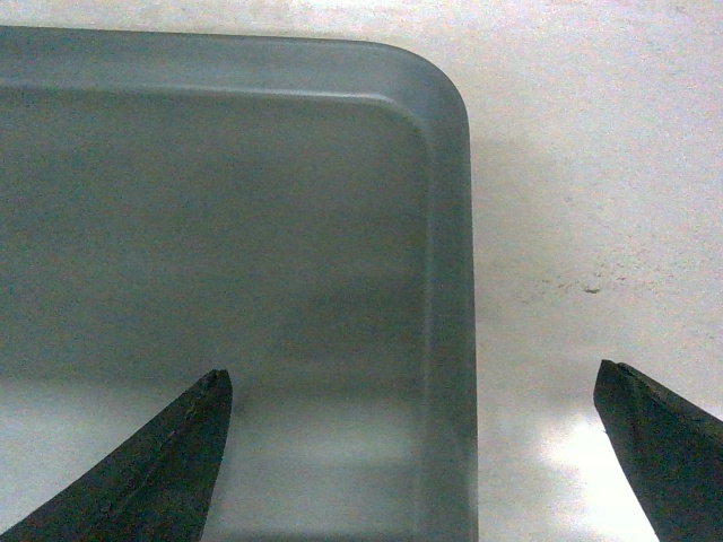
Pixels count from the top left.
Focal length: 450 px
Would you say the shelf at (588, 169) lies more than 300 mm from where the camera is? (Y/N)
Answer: N
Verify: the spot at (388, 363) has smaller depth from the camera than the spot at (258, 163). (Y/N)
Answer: Y
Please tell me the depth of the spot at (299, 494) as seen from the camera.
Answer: 95 mm
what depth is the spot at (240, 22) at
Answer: 170 mm
